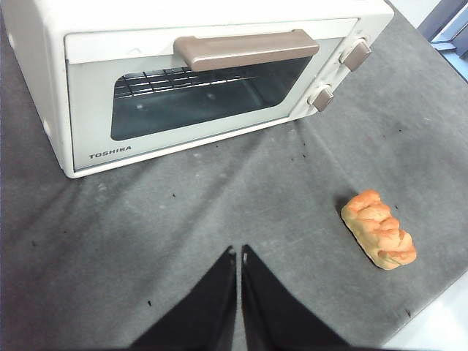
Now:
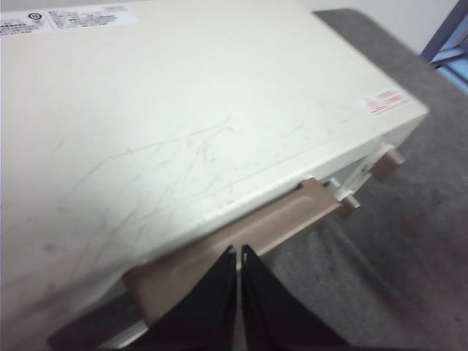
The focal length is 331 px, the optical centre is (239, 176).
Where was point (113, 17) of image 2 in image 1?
out of view
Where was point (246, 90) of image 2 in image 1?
out of view
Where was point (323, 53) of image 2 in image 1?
out of view
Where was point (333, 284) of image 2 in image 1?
[303, 165]
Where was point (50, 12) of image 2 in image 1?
out of view
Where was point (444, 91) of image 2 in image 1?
[423, 52]
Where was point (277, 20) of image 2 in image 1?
out of view
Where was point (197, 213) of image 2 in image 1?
[224, 14]
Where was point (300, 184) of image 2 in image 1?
[293, 31]
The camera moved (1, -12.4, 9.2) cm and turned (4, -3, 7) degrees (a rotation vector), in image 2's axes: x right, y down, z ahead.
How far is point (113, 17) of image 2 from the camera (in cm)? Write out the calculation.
Same point in image 1: out of view, so can't triangulate
Depth ≈ 25.4 cm
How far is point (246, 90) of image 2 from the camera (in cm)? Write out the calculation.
Same point in image 1: out of view, so can't triangulate
Depth ≈ 23.9 cm
